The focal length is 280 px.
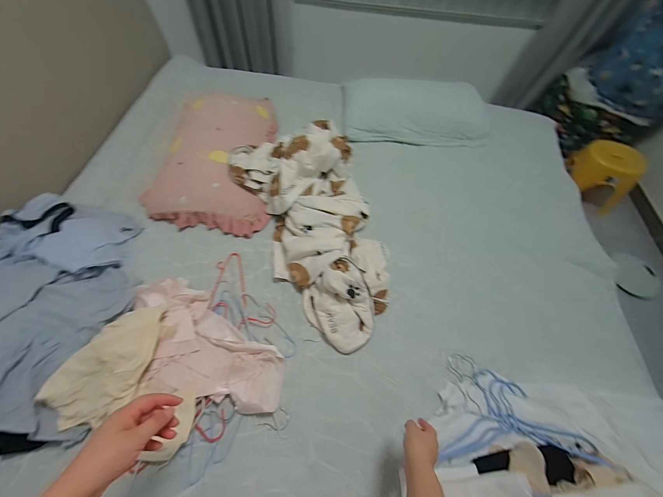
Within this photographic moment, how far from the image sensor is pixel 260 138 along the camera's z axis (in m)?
1.133

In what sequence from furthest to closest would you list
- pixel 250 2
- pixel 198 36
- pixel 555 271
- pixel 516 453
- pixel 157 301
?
pixel 198 36 > pixel 250 2 > pixel 555 271 > pixel 157 301 > pixel 516 453

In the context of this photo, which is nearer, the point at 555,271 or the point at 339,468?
the point at 339,468

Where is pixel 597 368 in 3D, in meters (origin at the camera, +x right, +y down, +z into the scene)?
(0.756, 0.342, 0.799)

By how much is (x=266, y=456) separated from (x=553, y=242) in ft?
3.925

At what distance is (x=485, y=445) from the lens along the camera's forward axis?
2.163 ft

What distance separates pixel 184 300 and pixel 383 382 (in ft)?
1.983

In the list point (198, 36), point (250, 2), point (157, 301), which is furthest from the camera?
point (198, 36)

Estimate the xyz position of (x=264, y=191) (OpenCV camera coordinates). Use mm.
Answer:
(-246, -208, 1024)

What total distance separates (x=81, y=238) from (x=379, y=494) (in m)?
1.039

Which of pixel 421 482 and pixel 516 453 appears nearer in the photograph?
pixel 421 482

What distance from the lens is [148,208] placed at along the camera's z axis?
0.975 m

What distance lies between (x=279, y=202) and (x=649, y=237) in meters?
2.274

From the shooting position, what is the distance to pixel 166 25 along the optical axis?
171.6 centimetres

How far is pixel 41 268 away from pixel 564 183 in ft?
5.951

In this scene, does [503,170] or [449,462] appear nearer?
[449,462]

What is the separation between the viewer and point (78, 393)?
0.627m

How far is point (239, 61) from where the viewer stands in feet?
6.749

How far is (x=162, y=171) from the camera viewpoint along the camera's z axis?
3.193ft

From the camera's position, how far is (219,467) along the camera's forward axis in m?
0.647

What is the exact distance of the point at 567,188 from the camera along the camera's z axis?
3.770ft

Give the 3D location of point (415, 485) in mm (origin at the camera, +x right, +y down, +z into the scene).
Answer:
(135, 381, 451)

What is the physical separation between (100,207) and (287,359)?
2.712ft
